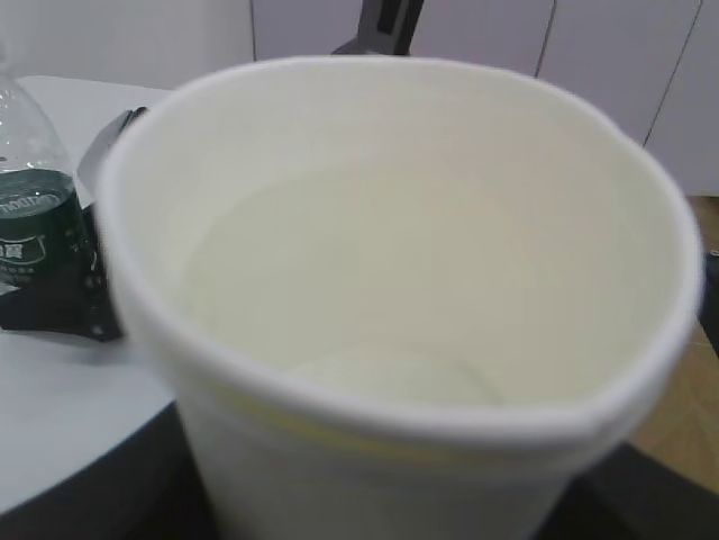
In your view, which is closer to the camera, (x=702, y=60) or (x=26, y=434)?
(x=26, y=434)

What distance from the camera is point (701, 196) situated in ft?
3.846

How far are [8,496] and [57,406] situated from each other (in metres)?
0.051

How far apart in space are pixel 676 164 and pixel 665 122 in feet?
0.331

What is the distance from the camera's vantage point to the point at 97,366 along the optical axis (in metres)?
0.326

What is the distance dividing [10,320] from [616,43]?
104.5 cm

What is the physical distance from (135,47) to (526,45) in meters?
0.686

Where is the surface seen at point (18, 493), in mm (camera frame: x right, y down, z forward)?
(-164, 116, 267)

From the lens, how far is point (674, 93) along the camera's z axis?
1045 mm

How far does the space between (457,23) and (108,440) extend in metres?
0.956

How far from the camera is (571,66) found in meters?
1.040

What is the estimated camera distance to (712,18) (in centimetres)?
97.0

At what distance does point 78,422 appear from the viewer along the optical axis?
0.297 m

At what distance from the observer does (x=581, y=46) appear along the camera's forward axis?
1.022m

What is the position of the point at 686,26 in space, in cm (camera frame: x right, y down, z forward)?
(57.7, -39.7, 98.3)

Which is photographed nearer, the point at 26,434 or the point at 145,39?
the point at 26,434

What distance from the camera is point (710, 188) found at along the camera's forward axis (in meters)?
1.150

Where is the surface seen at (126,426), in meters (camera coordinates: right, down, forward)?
(-0.123, 0.093, 0.295)

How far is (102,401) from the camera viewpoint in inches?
12.11

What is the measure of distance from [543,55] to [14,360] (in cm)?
99.6

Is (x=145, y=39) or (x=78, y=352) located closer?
(x=78, y=352)
